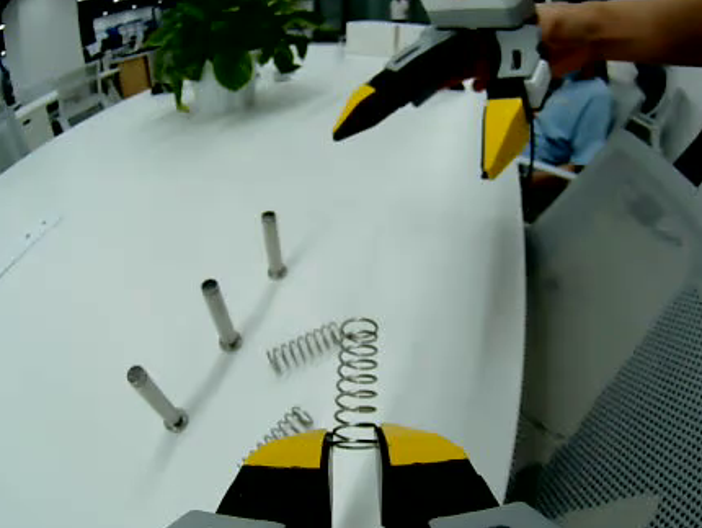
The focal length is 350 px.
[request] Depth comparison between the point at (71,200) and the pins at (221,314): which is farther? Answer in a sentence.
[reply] In terms of distance to the camera, between the point at (71,200) and the pins at (221,314) the larger belongs to the point at (71,200).
